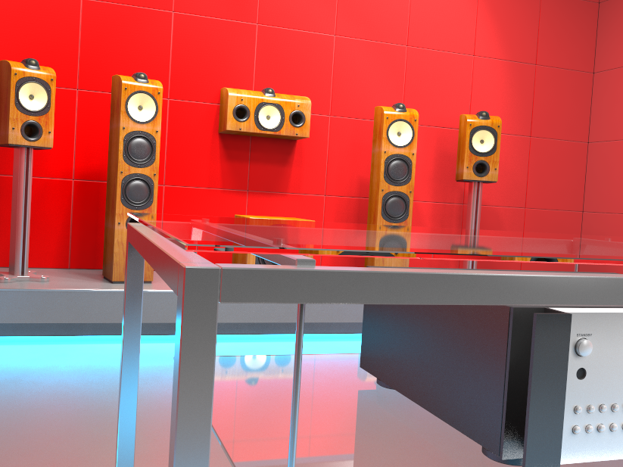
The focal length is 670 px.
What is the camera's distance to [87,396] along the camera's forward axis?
7.56 feet

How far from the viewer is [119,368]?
2694mm

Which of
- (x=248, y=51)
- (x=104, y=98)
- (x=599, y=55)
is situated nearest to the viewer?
(x=104, y=98)

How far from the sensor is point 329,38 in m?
4.16

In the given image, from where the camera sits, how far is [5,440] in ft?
6.14

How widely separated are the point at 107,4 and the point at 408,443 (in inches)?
141

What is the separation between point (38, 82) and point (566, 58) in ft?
11.6

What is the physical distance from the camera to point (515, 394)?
623 millimetres

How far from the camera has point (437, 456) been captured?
2.17ft

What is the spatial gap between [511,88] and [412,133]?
48.4 inches

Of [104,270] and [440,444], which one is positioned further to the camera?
[104,270]

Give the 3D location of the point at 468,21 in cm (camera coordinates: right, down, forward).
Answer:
(105, -142, 447)

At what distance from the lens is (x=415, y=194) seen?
4.43m

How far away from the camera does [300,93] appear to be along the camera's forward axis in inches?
162

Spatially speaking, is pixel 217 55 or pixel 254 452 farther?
pixel 217 55

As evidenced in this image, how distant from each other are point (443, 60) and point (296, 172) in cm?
127

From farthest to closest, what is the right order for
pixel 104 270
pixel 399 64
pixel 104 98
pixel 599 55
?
1. pixel 599 55
2. pixel 399 64
3. pixel 104 98
4. pixel 104 270

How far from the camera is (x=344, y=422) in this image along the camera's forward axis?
2.45ft

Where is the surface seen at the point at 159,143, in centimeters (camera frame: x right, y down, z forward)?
(-76, -45, 335)

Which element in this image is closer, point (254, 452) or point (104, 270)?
point (254, 452)

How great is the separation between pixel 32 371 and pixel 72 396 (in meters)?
0.37

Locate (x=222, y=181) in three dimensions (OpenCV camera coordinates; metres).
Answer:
(-0.53, -0.31, 4.00)

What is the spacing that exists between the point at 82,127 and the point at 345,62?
1.64 m
